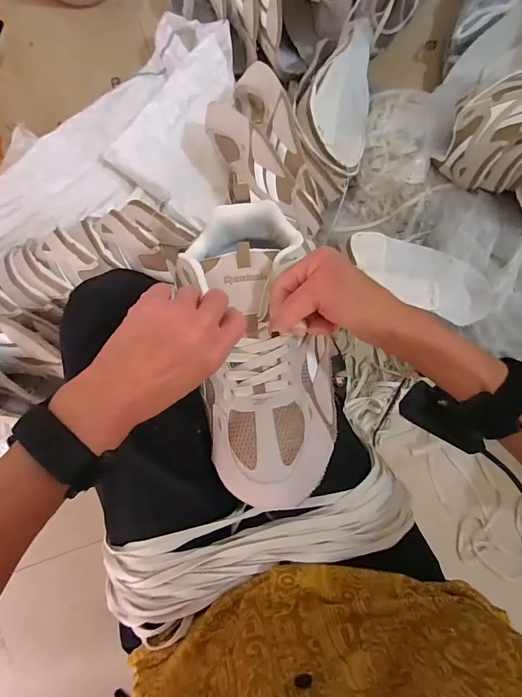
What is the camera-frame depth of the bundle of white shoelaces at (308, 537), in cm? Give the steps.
Opposite edges: (106, 603), (409, 499)
Physical size across the line of sight: about 29.9 cm
Size in the image = sqrt((409 - 106)^2 + (603 - 499)^2) = 320 px
Focal length: about 380 px
Distance from the camera = focal length * physical size / size in the image = 380 * 29.9 / 320 = 35.5 cm
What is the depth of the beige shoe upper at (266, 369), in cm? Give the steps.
Opposite edges: (230, 204), (292, 509)
Physical size across the line of sight: about 28.1 cm
Size in the image = sqrt((292 - 230)^2 + (509 - 204)^2) = 311 px
Distance from the camera = focal length * physical size / size in the image = 380 * 28.1 / 311 = 34.3 cm
